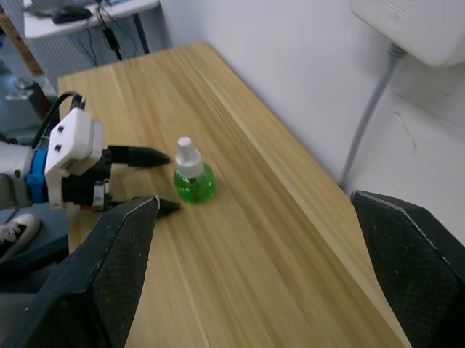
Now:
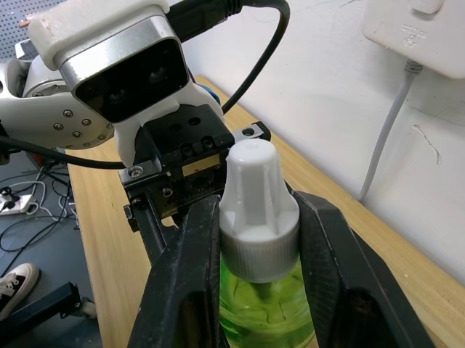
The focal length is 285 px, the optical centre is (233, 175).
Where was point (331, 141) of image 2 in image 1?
[318, 120]
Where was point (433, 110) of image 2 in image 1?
[414, 98]
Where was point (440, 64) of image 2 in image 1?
[417, 50]
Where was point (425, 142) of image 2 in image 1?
[403, 131]
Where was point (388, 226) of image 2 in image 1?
hidden
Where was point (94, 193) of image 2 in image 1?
hidden
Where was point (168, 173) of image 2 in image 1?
moved
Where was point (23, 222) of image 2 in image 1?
hidden
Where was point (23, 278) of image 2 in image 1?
[25, 227]
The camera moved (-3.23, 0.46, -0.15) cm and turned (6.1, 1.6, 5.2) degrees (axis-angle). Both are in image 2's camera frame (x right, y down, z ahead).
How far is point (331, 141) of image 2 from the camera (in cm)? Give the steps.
In image 1: (318, 120)
Lens distortion: small
Without the rotation = (318, 120) rotated by (-6.1, -1.6, -5.2) degrees = (304, 144)
Parallax in x = 304 - 331 = -27 px
Pixels from centre = 304 - 233 = 71 px
Depth = (focal length · move right - pixels from centre · move ahead) / parallax = (285 · (-3.23) - 71 · (-0.15)) / (-27) = (-920.55 - (-10.65)) / (-27) = -909.9 / (-27) = 33.7 cm
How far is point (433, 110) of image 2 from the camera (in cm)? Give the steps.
In image 1: (414, 98)
Lens distortion: small
Without the rotation = (414, 98) rotated by (-6.1, -1.6, -5.2) degrees = (393, 116)
Parallax in x = 393 - 433 = -40 px
Pixels from centre = 393 - 233 = 160 px
Depth = (focal length · move right - pixels from centre · move ahead) / parallax = (285 · (-3.23) - 160 · (-0.15)) / (-40) = (-920.55 - (-24)) / (-40) = -896.55 / (-40) = 22.4 cm
